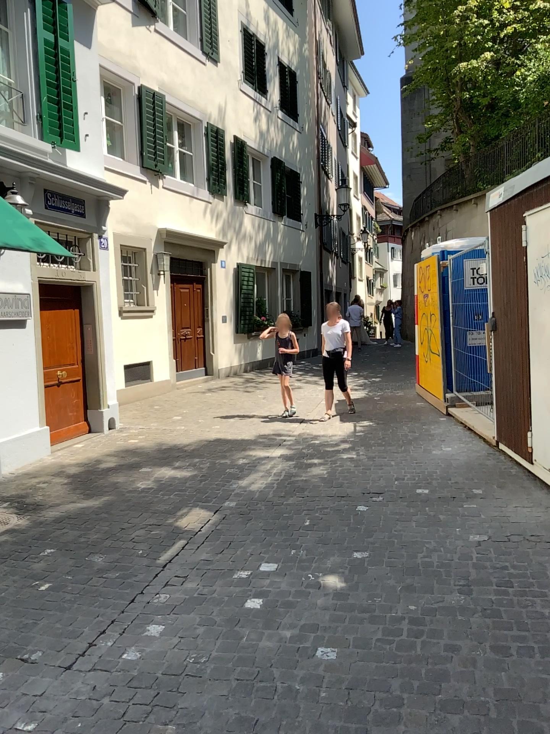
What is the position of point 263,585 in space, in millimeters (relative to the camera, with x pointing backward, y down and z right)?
(-3445, 1238, -71)

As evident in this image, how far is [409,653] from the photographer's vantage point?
2.69m

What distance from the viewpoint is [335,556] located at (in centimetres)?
377

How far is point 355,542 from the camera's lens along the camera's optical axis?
156 inches

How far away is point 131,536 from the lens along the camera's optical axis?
427 cm

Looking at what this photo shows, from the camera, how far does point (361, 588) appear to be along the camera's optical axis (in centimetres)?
333

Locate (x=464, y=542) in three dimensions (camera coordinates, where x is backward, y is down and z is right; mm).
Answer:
(-3865, 1118, 1187)

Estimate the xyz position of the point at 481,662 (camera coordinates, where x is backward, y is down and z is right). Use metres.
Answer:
(-2.59, 1.26, 0.87)

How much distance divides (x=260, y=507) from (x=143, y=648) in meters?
1.97

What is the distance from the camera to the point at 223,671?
265 centimetres

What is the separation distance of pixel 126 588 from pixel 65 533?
1.06 m

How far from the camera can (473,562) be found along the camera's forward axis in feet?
11.7

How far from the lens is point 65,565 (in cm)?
383

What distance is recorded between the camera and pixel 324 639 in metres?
2.85

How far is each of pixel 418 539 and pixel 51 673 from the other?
229 cm
